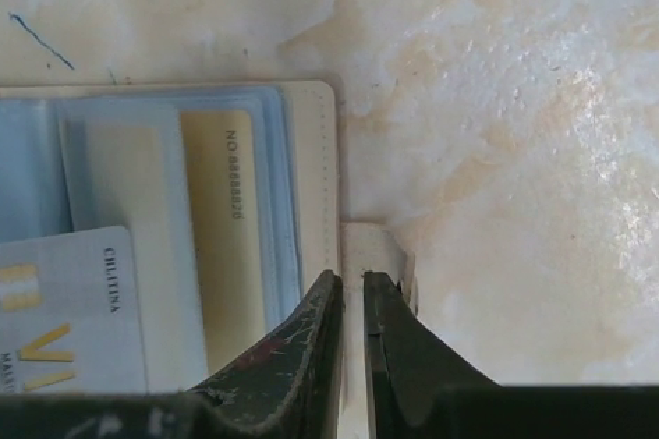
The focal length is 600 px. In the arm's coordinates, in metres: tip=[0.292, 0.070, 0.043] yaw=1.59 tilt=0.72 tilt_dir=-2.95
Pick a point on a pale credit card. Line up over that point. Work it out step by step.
Pale credit card: pixel (16, 310)
Going straight down, the gripper lands at: (371, 252)
Gap right in the picture ≈ -0.081 m
Gap up in the picture ≈ -0.006 m
Picture right, in the arm's axes = (cos(yaw), sin(yaw)) = (cos(1.59), sin(1.59)) = (-0.019, 1.000)
Picture up, in the arm's axes = (-sin(yaw), cos(yaw)) = (-1.000, -0.019)
Move = gap right × picture right + gap up × picture up = -0.081 × (-0.019, 1.000) + (-0.006) × (-1.000, -0.019) = (0.008, -0.081) m
Target = tip + move = (0.292, 0.070) + (0.008, -0.081) = (0.300, -0.011) m
Distance to move = √(0.008² + (-0.081)²) = 0.081 m
Already lined up (within 0.02 m)? 0.081 ≥ 0.02, so no
